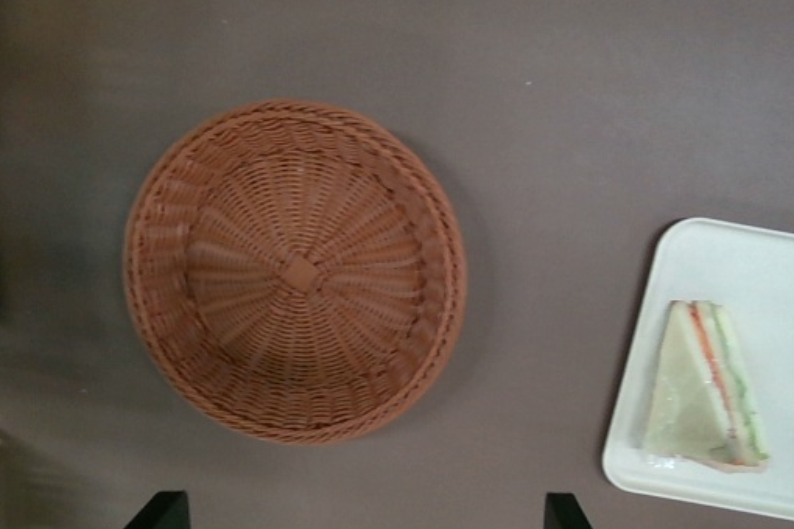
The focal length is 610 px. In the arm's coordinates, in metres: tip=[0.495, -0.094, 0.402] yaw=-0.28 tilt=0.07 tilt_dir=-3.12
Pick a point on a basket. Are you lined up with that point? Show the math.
Basket: at (296, 252)
Going straight down, the gripper lands at: (429, 289)
Error right in the image ≈ -0.120 m
Error up in the image ≈ 0.031 m
Image right, in the arm's axes = (cos(yaw), sin(yaw)) = (cos(-0.28), sin(-0.28)) = (0.961, -0.276)
Image up, in the arm's axes = (-sin(yaw), cos(yaw)) = (0.276, 0.961)
Move = error right × image right + error up × image up = -0.120 × (0.961, -0.276) + 0.031 × (0.276, 0.961) = (-0.107, 0.063) m
Goal = tip + move = (0.495, -0.094) + (-0.107, 0.063) = (0.388, -0.031) m
Length of the move = √((-0.107)² + 0.063²) = 0.124 m
Lined up (within 0.02 m)? 0.124 ≥ 0.02, so no
